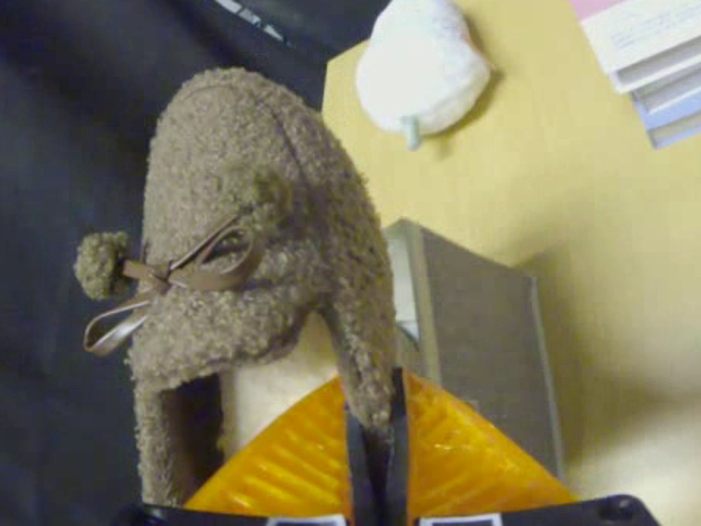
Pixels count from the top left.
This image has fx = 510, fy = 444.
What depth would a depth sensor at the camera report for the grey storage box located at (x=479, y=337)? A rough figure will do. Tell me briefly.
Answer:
Looks like 28 cm.
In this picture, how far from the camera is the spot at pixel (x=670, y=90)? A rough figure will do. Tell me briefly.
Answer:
Around 30 cm.
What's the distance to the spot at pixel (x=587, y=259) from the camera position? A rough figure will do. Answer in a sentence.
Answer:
The camera is 37 cm from the spot at pixel (x=587, y=259).
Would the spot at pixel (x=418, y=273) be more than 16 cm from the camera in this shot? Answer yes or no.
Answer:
Yes
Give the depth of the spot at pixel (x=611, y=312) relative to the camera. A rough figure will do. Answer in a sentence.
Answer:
The depth is 35 cm.
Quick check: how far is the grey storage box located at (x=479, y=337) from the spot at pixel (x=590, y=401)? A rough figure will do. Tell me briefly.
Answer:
14 cm
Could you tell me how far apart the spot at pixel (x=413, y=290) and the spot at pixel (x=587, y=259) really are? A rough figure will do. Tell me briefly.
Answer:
Straight line: 20 cm.
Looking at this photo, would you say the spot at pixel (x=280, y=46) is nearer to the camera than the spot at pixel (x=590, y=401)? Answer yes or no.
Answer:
No
